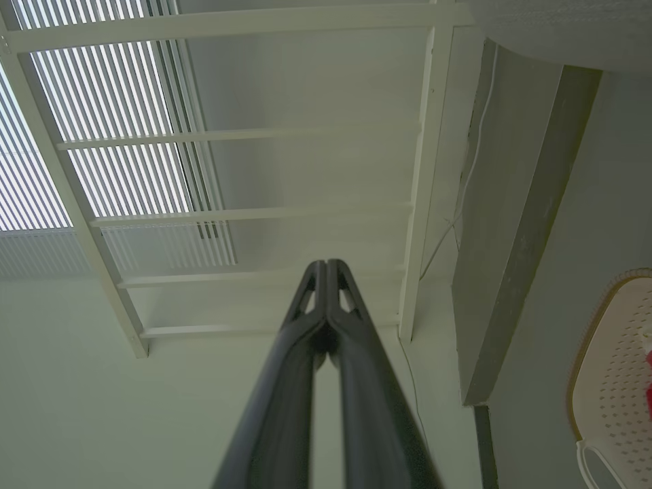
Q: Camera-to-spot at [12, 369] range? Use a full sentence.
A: From the lens, the spot at [12, 369] is about 1.000 meters away.
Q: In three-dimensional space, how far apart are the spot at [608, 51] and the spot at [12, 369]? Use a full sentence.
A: The straight-line distance between the spot at [608, 51] and the spot at [12, 369] is 1.527 meters.
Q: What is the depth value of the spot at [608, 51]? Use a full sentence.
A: The z-distance from the camera to the spot at [608, 51] is 0.208 meters.
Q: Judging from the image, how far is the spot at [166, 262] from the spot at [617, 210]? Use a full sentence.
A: From the spot at [166, 262] to the spot at [617, 210] it is 1.060 meters.
